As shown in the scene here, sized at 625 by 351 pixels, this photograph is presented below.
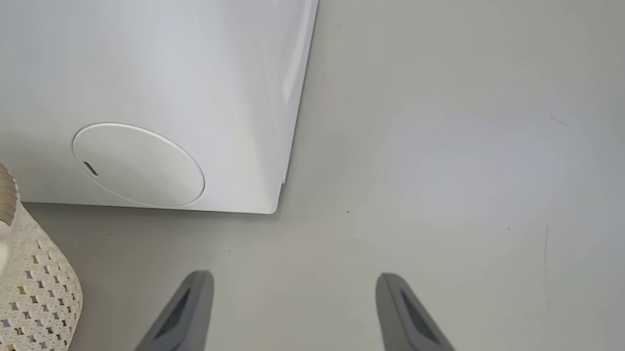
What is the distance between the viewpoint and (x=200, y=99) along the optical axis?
0.262 meters

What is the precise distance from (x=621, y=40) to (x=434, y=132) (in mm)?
272

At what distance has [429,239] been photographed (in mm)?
367

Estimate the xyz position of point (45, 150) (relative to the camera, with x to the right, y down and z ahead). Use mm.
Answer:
(-212, -21, 318)

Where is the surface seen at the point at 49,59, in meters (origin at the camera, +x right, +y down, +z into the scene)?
(-0.160, -0.071, 0.247)

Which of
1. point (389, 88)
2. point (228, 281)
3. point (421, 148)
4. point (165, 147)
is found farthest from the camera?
point (389, 88)

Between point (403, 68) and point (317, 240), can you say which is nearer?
point (317, 240)

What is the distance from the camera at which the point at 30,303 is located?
26.0cm

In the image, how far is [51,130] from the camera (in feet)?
0.980

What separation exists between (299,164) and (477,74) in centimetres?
23.5

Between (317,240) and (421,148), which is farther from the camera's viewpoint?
(421,148)

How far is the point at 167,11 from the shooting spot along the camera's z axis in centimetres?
21.6

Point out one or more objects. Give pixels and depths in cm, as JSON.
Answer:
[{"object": "washing machine", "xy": [79, 41], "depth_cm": 23.4}]

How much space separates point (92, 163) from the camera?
1.073ft

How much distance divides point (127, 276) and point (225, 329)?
107 mm

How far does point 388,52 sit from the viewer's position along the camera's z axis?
0.535 meters

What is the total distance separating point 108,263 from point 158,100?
0.188 m

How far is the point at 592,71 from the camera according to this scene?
49.1 cm
